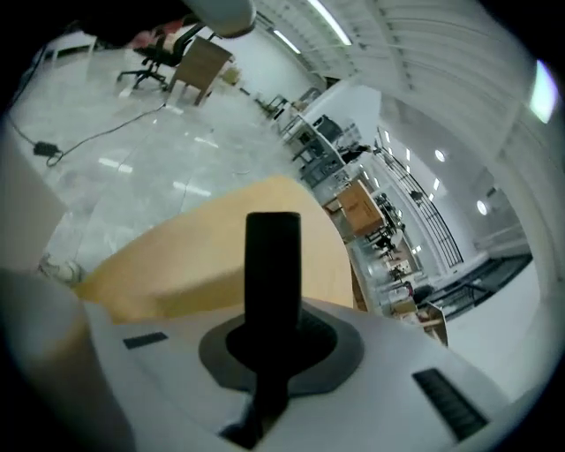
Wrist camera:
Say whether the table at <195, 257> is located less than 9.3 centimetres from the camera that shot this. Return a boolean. false
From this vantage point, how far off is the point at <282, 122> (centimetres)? 303 centimetres
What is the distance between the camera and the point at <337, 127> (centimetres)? 282 centimetres
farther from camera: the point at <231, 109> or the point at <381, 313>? the point at <231, 109>
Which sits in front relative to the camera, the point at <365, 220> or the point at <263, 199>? the point at <263, 199>
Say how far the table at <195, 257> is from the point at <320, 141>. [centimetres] 271 centimetres
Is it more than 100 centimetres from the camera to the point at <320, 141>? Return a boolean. true
